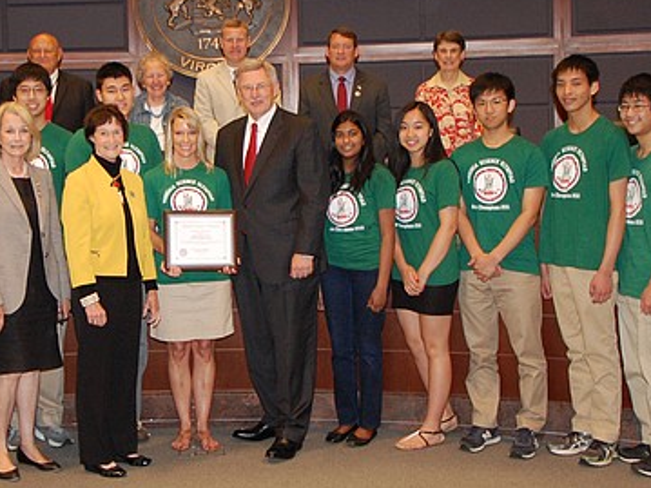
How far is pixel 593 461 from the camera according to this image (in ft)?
16.4

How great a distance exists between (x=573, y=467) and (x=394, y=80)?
4.16m

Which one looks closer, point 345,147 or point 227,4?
point 345,147

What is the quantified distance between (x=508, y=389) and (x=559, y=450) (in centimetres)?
64

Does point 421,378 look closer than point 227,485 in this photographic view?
No

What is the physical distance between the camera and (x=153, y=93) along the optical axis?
570 centimetres

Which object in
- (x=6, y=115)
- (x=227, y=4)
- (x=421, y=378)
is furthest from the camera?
(x=227, y=4)

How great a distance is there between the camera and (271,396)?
5.27 metres

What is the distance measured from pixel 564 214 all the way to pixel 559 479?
1.19 m

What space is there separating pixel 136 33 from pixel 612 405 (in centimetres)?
482

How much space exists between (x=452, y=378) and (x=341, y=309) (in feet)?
2.68

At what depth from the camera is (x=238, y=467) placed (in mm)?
4975

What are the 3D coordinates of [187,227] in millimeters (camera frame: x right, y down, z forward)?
(-646, -76, 5005)

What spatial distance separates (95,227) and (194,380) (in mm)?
979

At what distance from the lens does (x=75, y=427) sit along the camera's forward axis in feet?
19.1

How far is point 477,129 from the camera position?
6400 mm

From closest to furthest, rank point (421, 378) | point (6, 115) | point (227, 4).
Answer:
1. point (6, 115)
2. point (421, 378)
3. point (227, 4)

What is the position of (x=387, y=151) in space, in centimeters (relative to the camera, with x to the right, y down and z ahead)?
(32, -48, 562)

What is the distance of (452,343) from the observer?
5.82 meters

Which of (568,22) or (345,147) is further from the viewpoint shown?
(568,22)

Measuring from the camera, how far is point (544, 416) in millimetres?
5310

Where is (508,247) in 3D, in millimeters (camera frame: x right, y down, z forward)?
(855, 16, 5143)

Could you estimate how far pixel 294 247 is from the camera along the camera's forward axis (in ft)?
16.8
